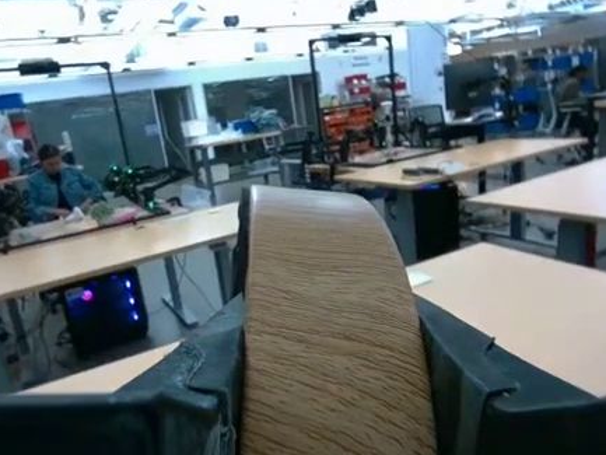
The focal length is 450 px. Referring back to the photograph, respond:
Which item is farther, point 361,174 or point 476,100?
point 476,100

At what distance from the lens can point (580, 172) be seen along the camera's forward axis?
260.2cm

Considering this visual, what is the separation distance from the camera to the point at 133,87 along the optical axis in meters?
5.007

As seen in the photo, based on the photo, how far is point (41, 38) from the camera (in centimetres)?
457.8

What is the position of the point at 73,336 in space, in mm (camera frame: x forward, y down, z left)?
(2862, 705, 1482)

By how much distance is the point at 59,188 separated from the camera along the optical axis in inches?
138.00

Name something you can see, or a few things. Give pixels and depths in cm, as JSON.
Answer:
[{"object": "disc", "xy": [328, 324], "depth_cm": 8.9}]

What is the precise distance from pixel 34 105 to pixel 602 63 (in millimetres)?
5730

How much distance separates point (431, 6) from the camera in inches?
196.28

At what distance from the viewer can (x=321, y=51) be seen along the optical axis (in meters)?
4.710

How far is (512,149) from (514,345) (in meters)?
2.841

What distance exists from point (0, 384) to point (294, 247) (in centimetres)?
271.2

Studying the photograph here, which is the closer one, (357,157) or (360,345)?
(360,345)

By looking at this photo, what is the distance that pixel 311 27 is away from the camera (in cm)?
519.9

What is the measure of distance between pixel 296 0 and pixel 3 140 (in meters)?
3.555

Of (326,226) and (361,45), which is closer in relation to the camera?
(326,226)

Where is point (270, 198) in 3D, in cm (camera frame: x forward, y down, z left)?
(11.7, -0.8, 0.8)

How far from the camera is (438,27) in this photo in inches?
194.51
